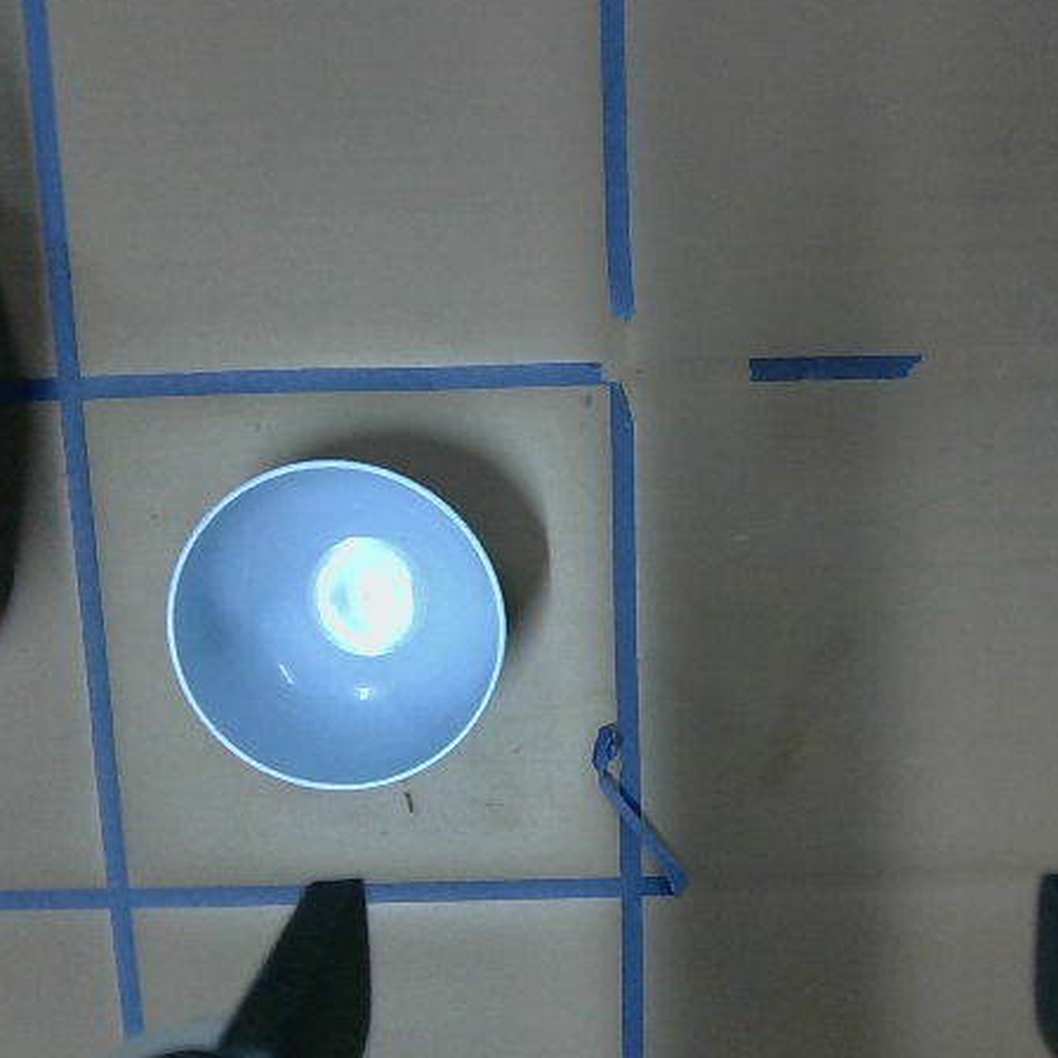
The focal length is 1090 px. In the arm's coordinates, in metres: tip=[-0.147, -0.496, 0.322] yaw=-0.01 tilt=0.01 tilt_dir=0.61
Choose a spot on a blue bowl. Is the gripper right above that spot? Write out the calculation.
Blue bowl: pixel (338, 620)
Spot straight below the gripper: (651, 549)
Error right in the image ≈ -0.139 m
Error up in the image ≈ -0.029 m
Image right, in the arm's axes = (cos(yaw), sin(yaw)) = (cos(-0.01), sin(-0.01)) = (1.000, -0.010)
Image up, in the arm's axes = (-sin(yaw), cos(yaw)) = (0.010, 1.000)
Move = error right × image right + error up × image up = -0.139 × (1.000, -0.010) + (-0.029) × (0.010, 1.000) = (-0.139, -0.028) m
New position = tip + move = (-0.147, -0.496) + (-0.139, -0.028) = (-0.286, -0.524) m
Distance to move = √((-0.139)² + (-0.028)²) = 0.142 m
Lined up (within 0.02 m)? 0.142 ≥ 0.02, so no
